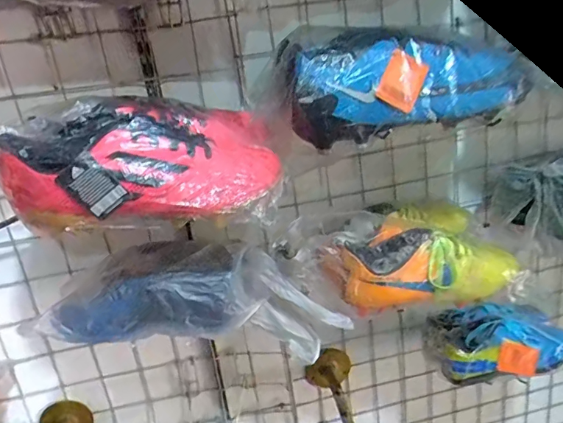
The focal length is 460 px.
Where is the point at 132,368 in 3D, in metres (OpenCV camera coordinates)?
(-0.224, 0.236, 0.692)

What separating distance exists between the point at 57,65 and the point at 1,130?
17.5 centimetres

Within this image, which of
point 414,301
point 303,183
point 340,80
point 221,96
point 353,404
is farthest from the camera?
point 353,404

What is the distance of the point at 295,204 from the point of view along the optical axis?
65.6 cm

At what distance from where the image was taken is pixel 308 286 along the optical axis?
534 millimetres

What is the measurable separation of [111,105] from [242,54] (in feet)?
0.682

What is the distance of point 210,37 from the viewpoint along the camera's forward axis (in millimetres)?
551

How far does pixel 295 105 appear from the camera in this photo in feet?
1.473

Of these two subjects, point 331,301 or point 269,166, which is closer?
point 269,166

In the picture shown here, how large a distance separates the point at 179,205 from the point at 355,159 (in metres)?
0.304

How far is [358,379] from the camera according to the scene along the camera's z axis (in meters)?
0.784

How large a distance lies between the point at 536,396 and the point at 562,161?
19.55 inches

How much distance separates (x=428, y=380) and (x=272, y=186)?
0.549 metres

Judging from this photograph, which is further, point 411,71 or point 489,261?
point 489,261

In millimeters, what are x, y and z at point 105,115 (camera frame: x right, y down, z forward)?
(-156, -85, 407)

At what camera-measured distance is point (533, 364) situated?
629mm

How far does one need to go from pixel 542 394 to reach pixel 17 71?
100.7 cm

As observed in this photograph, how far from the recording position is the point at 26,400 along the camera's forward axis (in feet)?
2.219

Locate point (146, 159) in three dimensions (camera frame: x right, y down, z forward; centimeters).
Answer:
(-11.9, -4.6, 40.7)

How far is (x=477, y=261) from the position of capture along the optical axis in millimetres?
527

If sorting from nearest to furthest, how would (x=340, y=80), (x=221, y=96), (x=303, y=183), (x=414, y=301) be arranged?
(x=340, y=80), (x=414, y=301), (x=221, y=96), (x=303, y=183)

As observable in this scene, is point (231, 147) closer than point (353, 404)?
Yes

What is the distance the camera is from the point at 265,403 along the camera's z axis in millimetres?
744
